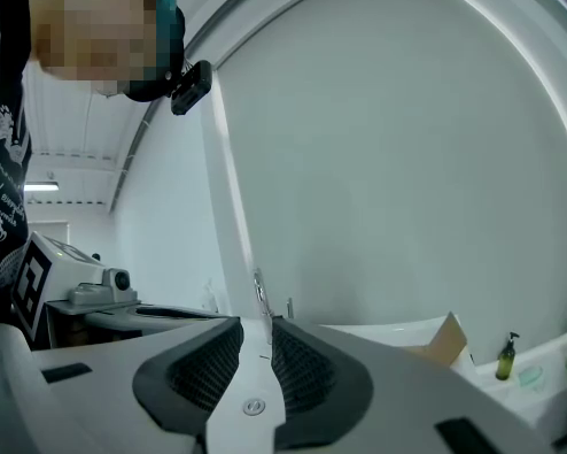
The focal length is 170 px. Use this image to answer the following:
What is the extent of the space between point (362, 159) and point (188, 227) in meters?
0.876

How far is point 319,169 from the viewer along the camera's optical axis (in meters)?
0.683

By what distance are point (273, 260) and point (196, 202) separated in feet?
1.585

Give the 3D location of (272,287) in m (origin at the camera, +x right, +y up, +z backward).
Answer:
(-0.048, -0.293, -0.808)

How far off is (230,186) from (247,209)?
16.1cm

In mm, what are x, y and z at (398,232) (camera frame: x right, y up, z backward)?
(395, -19, -551)

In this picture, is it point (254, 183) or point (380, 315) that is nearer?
point (380, 315)

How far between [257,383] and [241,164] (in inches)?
37.42

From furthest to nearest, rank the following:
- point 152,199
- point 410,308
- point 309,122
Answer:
point 152,199 → point 309,122 → point 410,308

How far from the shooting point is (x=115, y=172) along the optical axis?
189.8 cm

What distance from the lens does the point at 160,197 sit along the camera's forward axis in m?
1.074

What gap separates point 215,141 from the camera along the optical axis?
34.05 inches

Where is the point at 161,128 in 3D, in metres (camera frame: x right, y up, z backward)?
(-1.006, 0.851, -1.131)

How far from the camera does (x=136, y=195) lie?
1.452 metres

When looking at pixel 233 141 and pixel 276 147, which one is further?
pixel 233 141

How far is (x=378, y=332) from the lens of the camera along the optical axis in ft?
1.287

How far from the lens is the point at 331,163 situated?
25.93 inches

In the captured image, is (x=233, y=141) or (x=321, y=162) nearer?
(x=321, y=162)

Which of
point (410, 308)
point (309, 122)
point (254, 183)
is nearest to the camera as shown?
point (410, 308)

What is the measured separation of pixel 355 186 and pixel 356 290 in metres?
0.381

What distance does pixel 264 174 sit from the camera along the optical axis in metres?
0.813

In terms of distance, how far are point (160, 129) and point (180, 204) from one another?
873 mm

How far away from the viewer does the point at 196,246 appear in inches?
31.87
